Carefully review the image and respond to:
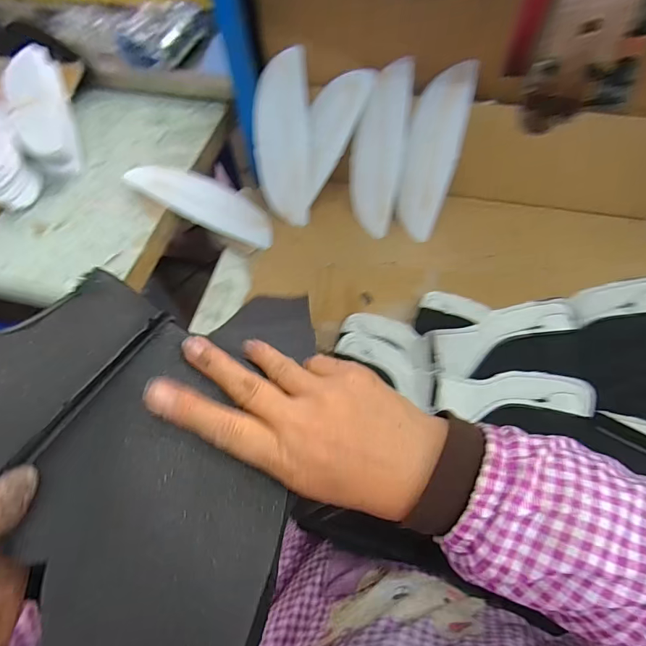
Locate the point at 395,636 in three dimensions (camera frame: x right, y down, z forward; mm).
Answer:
(50, 213, 278)

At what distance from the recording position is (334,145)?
0.591m

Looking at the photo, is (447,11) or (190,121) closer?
(447,11)

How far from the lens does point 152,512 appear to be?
19.7 cm

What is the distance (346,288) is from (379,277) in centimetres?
4.9

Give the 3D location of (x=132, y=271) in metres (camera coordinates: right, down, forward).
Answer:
(-0.248, -0.067, 0.545)

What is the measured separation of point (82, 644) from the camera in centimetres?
17.5

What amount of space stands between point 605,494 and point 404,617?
0.602ft

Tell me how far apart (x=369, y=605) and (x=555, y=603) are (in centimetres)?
18.4

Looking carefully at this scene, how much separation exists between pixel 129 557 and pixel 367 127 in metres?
0.557

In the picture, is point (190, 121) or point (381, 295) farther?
point (190, 121)

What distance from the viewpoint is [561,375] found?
0.381m

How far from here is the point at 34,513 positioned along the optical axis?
0.190 metres

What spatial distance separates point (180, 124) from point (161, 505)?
66.0 cm

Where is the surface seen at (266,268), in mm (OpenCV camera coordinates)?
(-80, -77, 590)

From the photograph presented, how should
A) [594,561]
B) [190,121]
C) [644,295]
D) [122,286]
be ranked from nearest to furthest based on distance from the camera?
1. [594,561]
2. [122,286]
3. [644,295]
4. [190,121]

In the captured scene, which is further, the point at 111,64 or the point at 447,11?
the point at 111,64

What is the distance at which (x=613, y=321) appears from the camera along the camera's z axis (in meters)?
0.384

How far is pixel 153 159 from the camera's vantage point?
0.645m

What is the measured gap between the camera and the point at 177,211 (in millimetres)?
583

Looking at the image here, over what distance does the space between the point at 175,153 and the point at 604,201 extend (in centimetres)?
67.8

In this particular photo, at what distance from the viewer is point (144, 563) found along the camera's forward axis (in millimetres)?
186

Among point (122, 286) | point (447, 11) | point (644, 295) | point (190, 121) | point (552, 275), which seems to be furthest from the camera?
point (190, 121)
